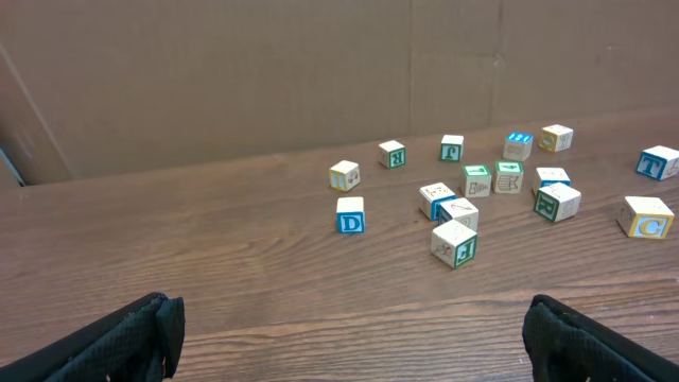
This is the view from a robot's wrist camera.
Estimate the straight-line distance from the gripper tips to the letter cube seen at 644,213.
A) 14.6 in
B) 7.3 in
A
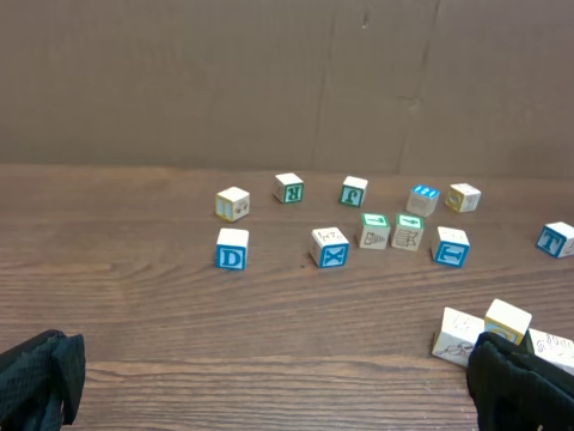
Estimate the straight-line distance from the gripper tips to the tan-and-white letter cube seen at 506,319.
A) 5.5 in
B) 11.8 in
B
